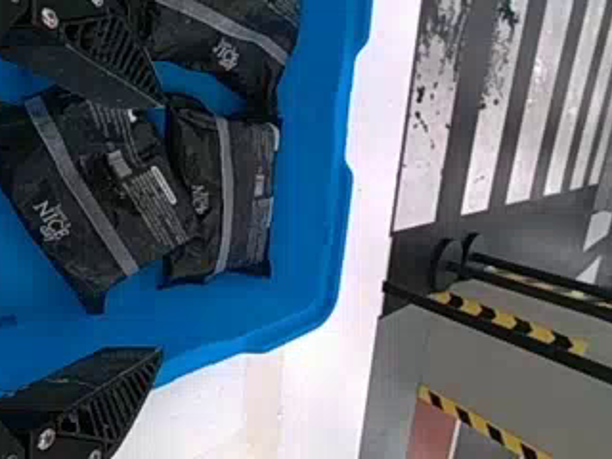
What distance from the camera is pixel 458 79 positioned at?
6.683ft

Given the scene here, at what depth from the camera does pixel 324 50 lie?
0.907ft

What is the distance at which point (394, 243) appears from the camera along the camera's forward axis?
200.4 cm

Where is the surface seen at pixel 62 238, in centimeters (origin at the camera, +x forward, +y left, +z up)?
(21.8, 12.7, -0.5)

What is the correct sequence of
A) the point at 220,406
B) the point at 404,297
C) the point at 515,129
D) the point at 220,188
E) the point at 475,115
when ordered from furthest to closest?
the point at 515,129
the point at 475,115
the point at 404,297
the point at 220,406
the point at 220,188

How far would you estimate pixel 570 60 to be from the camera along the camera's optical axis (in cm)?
326.1

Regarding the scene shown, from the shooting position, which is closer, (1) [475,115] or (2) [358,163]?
(2) [358,163]

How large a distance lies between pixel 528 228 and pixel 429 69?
2311mm

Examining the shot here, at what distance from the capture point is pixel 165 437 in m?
0.332

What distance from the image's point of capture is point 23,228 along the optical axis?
219 mm

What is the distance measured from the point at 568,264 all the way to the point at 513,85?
11.718 feet

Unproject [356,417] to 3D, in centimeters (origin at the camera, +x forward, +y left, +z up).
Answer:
(55.0, -6.8, -25.2)

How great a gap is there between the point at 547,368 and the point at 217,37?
238.1 centimetres

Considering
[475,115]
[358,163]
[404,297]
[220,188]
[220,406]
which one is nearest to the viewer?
[220,188]

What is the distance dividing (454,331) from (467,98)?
4.346 ft

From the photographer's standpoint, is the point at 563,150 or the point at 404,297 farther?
the point at 563,150

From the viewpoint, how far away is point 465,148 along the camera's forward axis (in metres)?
2.286

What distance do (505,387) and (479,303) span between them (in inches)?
18.48

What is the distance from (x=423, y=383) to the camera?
2.589 metres

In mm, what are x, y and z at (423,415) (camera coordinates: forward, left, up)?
(2720, -782, -1241)

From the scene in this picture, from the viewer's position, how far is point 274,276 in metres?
0.332

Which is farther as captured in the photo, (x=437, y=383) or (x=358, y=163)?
(x=437, y=383)

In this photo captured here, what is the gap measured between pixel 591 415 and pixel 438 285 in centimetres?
94.9
